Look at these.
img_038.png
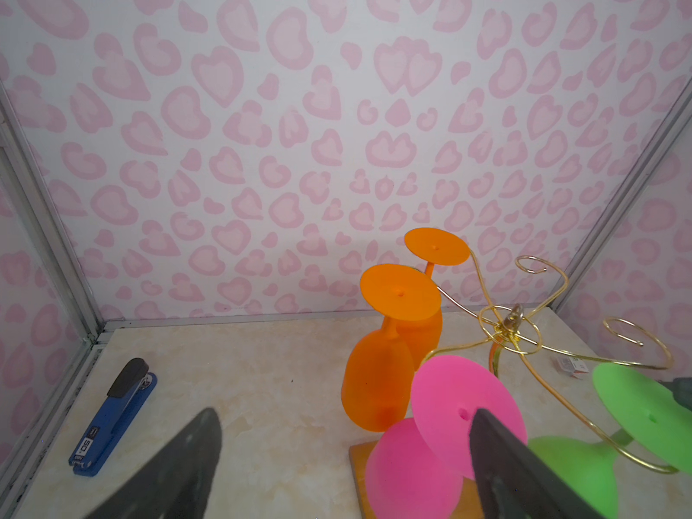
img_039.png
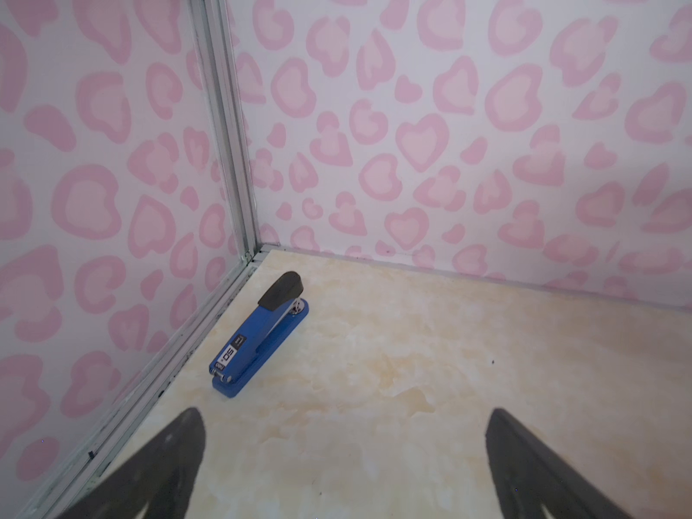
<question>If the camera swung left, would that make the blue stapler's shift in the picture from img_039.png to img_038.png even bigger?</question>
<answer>No</answer>
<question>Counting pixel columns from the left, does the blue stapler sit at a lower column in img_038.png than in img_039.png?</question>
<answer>Yes</answer>
